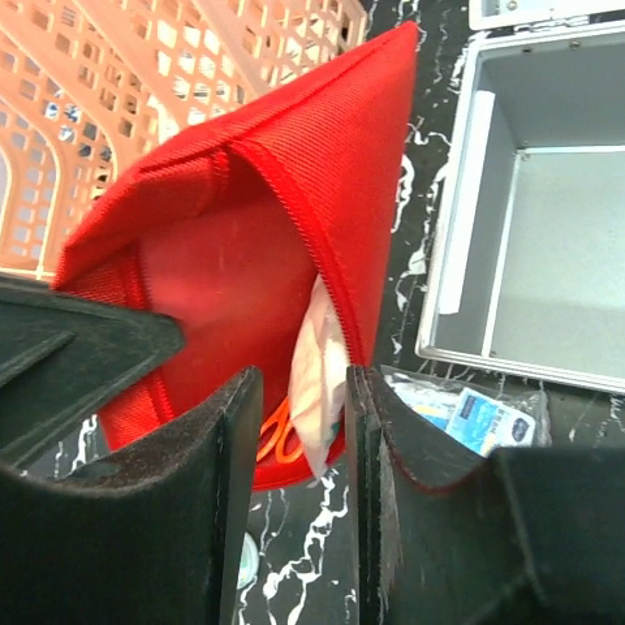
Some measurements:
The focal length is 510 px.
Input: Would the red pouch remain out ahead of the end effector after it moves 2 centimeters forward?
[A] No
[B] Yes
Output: [B]
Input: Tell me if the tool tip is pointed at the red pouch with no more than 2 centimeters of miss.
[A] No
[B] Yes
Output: [A]
